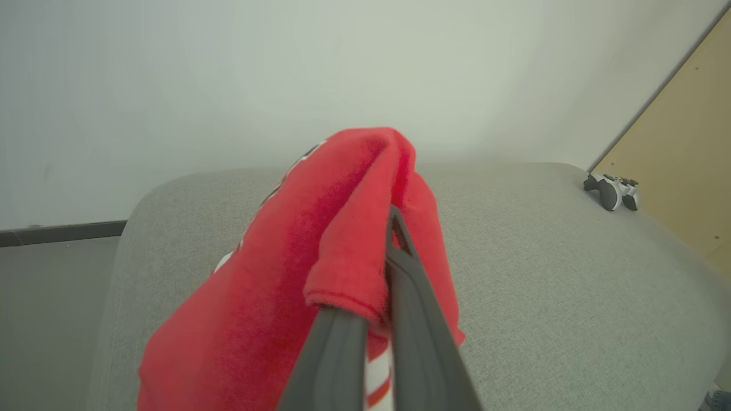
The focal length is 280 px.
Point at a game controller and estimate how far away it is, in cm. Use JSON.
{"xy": [611, 190], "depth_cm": 61.4}
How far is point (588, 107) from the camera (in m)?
0.779
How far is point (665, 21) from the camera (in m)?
0.640
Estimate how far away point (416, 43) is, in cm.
55.6
